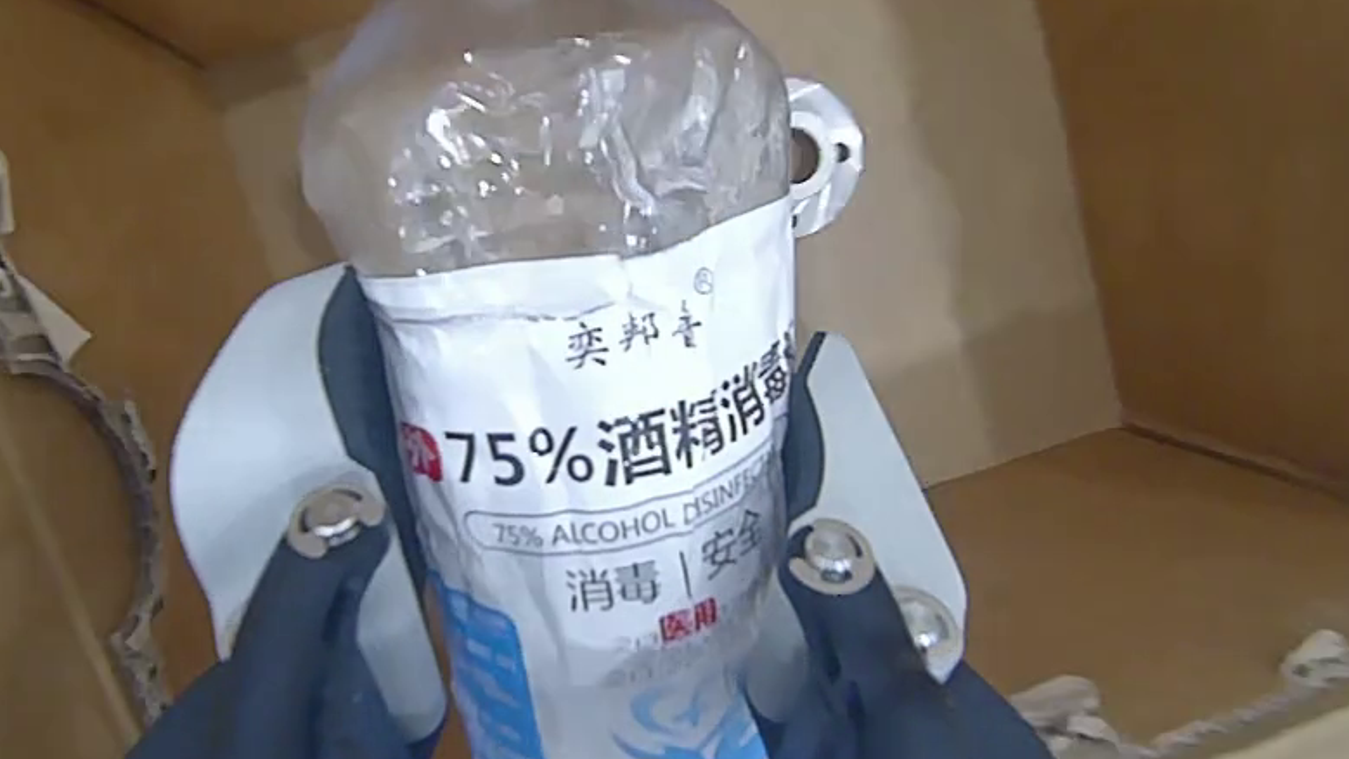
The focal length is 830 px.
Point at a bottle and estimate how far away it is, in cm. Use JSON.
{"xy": [542, 151], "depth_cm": 9.2}
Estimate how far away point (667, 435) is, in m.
0.10
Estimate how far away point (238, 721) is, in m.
0.07
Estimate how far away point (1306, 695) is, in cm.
16.4
